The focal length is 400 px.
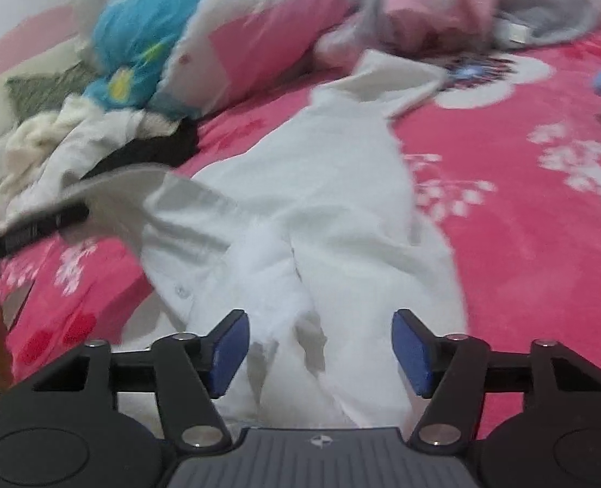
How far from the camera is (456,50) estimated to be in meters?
0.55

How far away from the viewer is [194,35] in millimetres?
647

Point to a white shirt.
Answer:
(325, 186)

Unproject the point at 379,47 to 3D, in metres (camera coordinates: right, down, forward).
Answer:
(0.121, -0.308, 0.576)

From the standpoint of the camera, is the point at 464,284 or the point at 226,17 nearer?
the point at 464,284

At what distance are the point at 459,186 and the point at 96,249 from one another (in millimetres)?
439

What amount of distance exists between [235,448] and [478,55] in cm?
61.8

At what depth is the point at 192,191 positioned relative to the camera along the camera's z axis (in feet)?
0.78

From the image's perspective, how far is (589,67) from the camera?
1.241 feet

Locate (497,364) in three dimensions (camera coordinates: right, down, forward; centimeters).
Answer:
(4.4, 2.8, 8.1)

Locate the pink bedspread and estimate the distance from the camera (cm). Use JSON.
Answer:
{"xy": [570, 256], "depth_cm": 19.8}

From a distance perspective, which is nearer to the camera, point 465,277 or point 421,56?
point 465,277

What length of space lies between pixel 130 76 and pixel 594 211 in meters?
0.86

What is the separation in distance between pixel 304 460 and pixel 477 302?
17.9cm

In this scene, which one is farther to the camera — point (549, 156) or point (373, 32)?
point (373, 32)

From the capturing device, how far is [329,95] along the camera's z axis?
479 millimetres

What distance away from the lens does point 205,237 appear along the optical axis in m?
0.23

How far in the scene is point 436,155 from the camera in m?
0.35

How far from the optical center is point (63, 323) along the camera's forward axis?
0.37 metres
